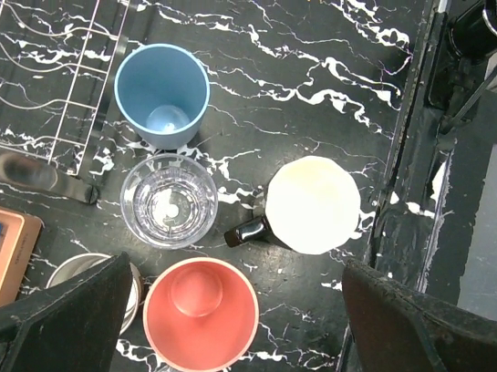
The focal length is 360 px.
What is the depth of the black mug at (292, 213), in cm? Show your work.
Actual span ≈ 7.7 cm
Opposite edges: (289, 250), (298, 159)
Apparent span = √((298 − 289)² + (250 − 159)²) = 91 px
Distance = focal length × actual span / apparent span = 360 × 7.7 / 91 = 30.5 cm
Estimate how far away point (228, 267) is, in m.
0.28
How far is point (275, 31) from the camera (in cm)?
42.3
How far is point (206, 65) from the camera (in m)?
0.41
